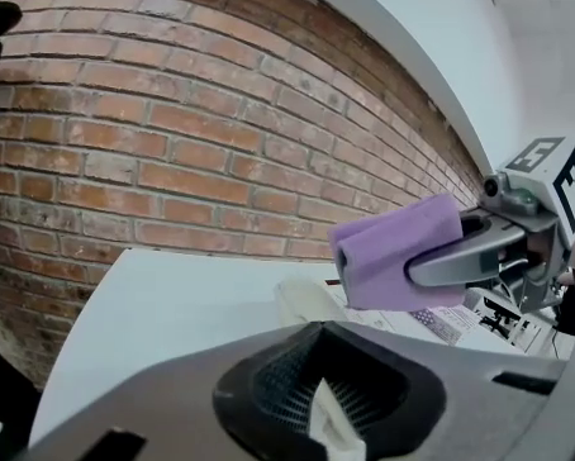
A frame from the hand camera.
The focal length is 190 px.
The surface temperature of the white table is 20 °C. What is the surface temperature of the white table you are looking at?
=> The white table's surface temperature is 20 °C.
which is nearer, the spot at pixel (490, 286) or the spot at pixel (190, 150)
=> The spot at pixel (490, 286), I think.
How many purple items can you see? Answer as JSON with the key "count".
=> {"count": 1}
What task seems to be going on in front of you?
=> A robot gripper seems to be picking up or moving a folded purple cloth over the table.
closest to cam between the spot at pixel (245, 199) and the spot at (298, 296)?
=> Going with the spot at (298, 296).
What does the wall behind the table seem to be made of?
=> The wall seems to be made of reddish bricks.
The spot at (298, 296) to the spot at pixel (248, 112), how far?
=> Looks like 381 millimeters.
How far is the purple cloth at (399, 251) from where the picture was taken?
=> The depth is 139 millimeters.
